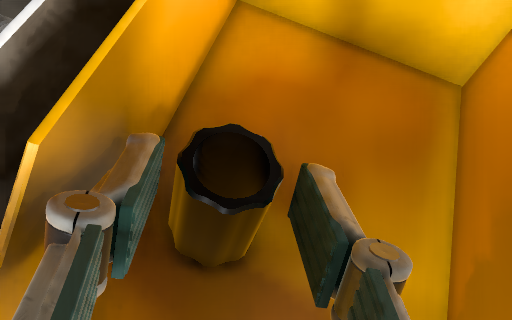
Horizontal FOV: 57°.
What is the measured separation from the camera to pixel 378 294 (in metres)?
0.115

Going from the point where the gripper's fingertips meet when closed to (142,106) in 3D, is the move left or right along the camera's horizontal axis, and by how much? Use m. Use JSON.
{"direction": "left", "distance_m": 0.036}

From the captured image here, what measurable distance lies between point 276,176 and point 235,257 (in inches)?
2.10

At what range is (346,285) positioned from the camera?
134 millimetres

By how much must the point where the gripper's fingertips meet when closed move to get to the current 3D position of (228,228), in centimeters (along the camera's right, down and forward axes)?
(-0.1, 1.2, 1.1)

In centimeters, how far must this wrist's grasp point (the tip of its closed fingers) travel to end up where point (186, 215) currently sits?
2.4

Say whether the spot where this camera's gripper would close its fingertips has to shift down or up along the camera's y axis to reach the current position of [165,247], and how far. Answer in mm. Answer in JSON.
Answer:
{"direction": "down", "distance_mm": 26}

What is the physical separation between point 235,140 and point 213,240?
0.137ft

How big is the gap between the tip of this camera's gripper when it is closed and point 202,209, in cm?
1.3

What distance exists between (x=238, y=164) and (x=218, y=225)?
0.037m

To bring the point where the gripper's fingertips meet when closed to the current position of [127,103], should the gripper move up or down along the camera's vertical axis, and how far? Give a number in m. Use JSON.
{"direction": "up", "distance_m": 0.034}

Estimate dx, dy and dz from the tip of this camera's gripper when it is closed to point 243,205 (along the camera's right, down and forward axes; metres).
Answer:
(0.005, 0.003, 0.002)

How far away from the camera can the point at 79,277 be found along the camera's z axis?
9.7 centimetres

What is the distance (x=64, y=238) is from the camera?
0.381ft

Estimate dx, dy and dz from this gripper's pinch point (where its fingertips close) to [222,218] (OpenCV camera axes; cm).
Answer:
(-0.3, 0.8, 0.4)

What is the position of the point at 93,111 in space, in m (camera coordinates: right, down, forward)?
(-0.049, -0.014, 0.142)

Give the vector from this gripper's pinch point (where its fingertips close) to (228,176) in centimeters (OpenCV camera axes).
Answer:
(-0.3, -0.6, 4.7)

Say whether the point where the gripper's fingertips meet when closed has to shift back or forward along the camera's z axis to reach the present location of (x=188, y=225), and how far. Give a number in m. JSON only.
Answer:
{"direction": "forward", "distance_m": 0.020}

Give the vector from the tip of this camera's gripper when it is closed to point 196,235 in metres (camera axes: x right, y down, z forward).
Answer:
(-0.015, 0.017, 0.025)

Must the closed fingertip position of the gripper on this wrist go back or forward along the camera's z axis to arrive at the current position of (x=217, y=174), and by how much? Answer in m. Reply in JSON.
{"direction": "forward", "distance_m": 0.046}
